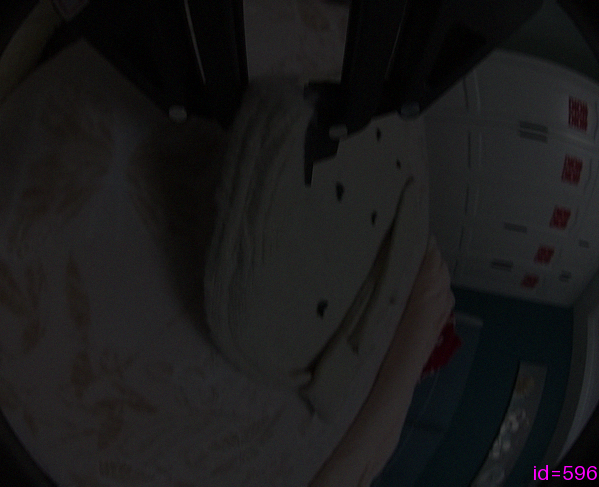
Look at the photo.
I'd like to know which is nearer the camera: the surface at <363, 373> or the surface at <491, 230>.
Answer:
the surface at <363, 373>
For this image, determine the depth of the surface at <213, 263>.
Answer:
10.5cm
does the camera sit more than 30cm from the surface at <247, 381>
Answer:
nope
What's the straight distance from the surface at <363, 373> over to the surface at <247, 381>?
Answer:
50.8cm
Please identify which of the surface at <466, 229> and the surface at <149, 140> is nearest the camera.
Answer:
the surface at <149, 140>
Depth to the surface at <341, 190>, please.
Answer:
23.9cm
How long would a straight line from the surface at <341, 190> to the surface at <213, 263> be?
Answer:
17.0cm
